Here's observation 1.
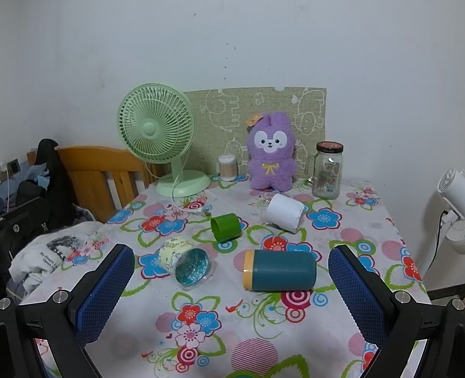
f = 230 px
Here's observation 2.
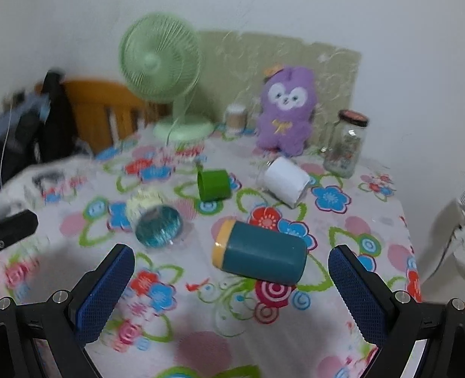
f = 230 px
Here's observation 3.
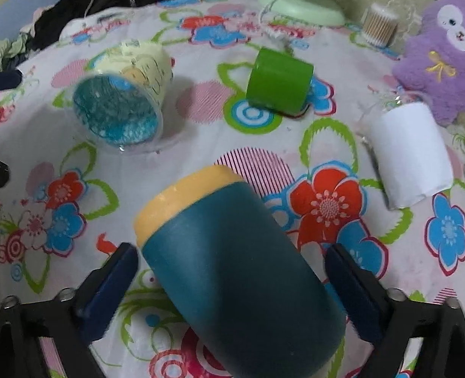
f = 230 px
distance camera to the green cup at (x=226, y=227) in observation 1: 44.9 centimetres.
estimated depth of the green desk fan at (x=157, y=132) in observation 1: 54.4 centimetres.
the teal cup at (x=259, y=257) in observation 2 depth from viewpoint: 25.8 centimetres.
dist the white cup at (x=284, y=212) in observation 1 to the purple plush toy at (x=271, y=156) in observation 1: 21.4 centimetres.
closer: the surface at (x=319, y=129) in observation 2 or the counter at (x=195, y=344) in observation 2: The counter at (x=195, y=344) in observation 2.
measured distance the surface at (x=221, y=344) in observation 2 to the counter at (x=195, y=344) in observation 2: 2.8 centimetres.
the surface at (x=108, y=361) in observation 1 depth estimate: 21.9 centimetres.
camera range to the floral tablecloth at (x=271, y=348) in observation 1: 24.9 centimetres.
